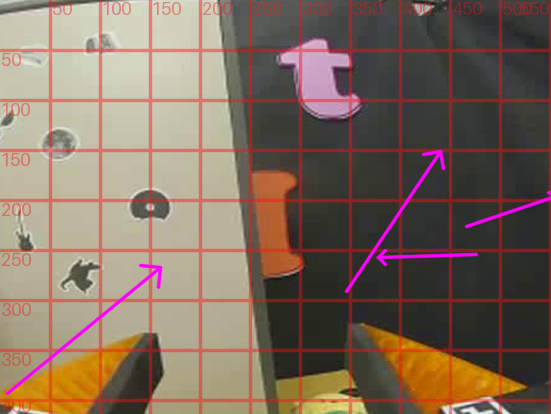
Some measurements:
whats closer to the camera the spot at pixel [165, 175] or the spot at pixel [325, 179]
spot at pixel [165, 175]
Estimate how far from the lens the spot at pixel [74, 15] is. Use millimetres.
456
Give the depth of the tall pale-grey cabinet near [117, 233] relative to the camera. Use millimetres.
436
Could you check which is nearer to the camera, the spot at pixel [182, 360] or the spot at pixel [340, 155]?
spot at pixel [182, 360]
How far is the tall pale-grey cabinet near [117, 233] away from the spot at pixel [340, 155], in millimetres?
608
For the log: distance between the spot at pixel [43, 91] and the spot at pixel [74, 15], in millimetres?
128
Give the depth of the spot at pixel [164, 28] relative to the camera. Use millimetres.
484
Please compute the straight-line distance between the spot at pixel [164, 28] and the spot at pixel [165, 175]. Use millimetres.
207
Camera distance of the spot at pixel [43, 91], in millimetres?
430
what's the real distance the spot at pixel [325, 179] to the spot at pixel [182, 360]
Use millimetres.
582
